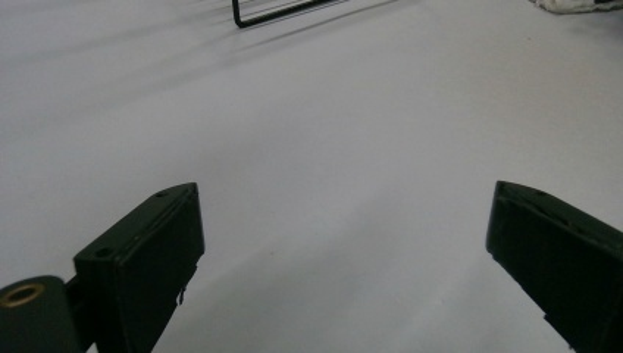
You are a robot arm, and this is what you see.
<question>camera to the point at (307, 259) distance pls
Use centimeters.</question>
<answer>Approx. 13.5 cm</answer>
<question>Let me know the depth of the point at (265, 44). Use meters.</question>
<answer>Approx. 0.229 m</answer>
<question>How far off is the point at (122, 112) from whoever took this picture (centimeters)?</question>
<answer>Approx. 17.6 cm</answer>
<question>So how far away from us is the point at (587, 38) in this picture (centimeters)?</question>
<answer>Approx. 28.4 cm</answer>
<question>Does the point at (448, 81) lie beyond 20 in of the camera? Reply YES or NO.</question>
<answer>NO</answer>
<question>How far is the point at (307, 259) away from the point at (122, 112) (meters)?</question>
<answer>Approx. 0.131 m</answer>
